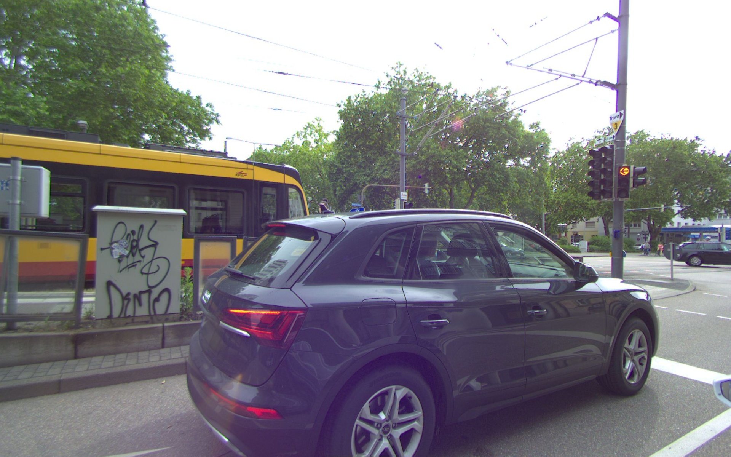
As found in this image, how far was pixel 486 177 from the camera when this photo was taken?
43431 millimetres

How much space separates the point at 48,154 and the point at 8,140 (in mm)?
664

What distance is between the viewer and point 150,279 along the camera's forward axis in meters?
4.15

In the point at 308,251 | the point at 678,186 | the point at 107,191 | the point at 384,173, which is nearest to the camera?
the point at 308,251

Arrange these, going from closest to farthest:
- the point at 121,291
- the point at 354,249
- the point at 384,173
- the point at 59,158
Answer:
the point at 354,249 < the point at 121,291 < the point at 59,158 < the point at 384,173

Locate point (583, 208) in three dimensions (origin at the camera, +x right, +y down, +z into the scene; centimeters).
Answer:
(4246, -443, 7415)

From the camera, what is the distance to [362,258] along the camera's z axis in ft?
7.23

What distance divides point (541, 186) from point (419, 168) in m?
16.6

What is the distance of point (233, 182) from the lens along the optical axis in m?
10.2

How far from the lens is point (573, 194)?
72.4 meters

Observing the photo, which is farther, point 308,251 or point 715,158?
point 715,158

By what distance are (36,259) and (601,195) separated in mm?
13564

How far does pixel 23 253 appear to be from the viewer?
26.1 ft

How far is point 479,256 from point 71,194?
9.38m

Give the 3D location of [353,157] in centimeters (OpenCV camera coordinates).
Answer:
(-211, -1038, 5525)

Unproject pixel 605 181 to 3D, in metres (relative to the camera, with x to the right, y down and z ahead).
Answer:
(6.14, -1.23, 9.72)

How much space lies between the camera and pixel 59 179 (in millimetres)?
8306

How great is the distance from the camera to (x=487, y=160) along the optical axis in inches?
1485

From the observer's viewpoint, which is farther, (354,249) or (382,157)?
(382,157)

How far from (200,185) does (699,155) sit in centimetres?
7382

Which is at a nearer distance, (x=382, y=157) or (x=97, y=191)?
(x=97, y=191)

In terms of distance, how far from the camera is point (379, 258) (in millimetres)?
2431

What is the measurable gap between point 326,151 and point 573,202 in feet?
170
